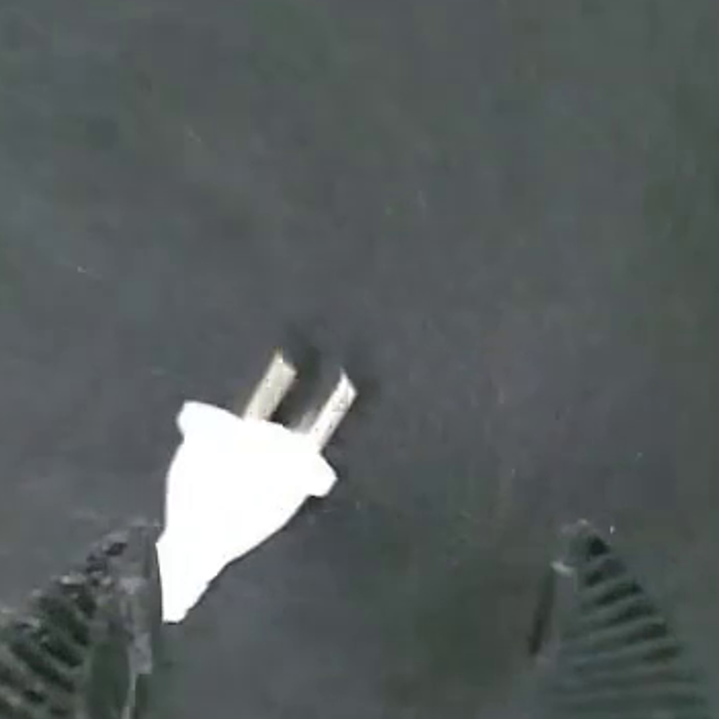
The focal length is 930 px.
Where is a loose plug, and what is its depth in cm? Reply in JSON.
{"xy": [246, 476], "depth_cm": 15.5}
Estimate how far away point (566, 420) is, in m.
0.159
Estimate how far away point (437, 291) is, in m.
0.150
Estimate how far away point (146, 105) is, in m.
0.138
